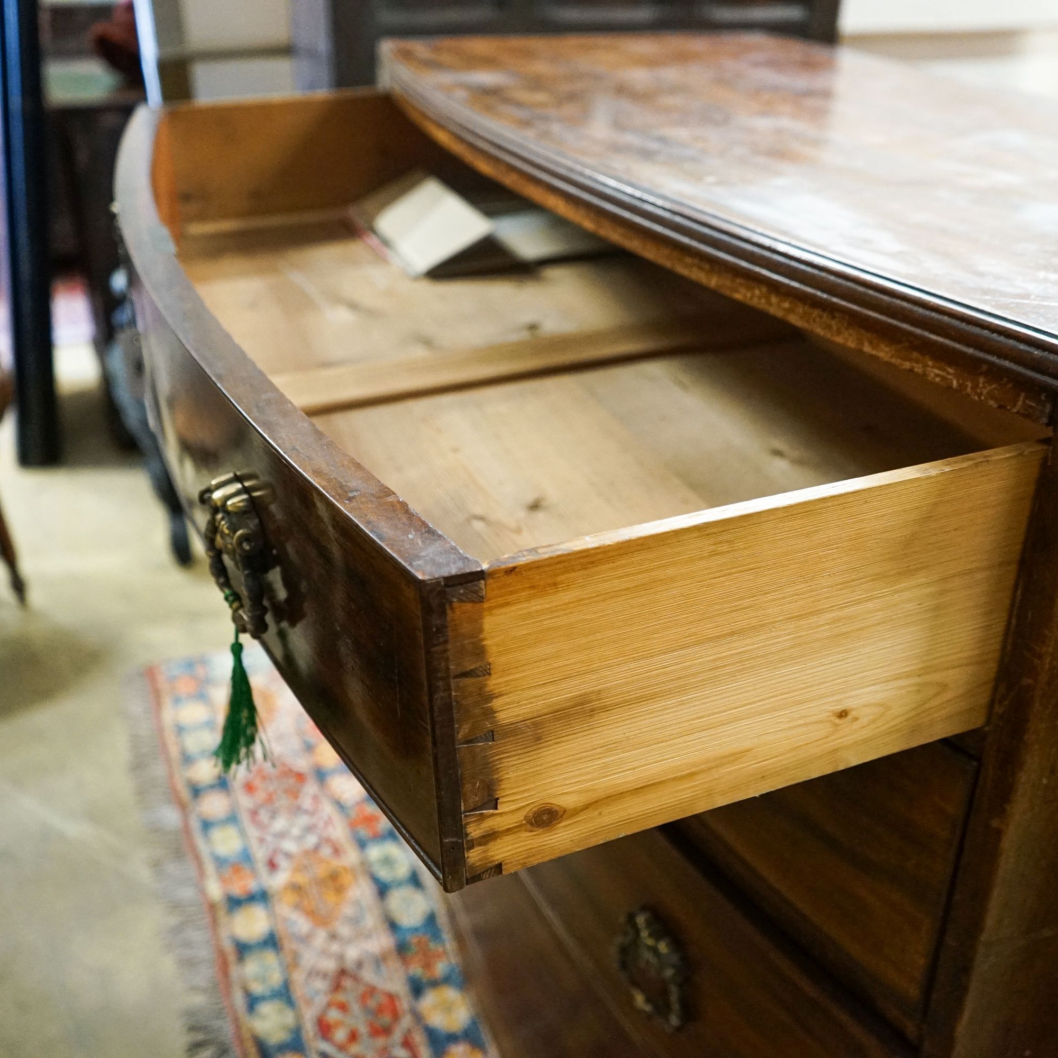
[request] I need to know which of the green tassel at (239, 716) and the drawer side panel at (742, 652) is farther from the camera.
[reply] the green tassel
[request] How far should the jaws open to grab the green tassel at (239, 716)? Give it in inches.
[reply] 0.8 in
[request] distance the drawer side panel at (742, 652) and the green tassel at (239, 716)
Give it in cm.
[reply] 35.5 cm
